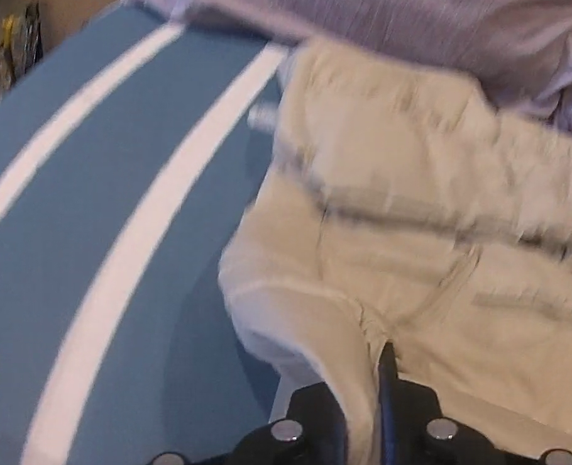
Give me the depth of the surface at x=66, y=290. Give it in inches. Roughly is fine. It's roughly 9 inches from the lens.
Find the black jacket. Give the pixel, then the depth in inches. No black jacket in view, so I can't say.
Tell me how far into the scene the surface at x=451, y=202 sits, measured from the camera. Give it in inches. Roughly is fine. The depth is 11 inches.
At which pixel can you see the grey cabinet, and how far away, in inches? I'd need a view that shows the grey cabinet, and this one doesn't.
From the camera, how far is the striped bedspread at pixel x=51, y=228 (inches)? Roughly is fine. That's 10 inches.
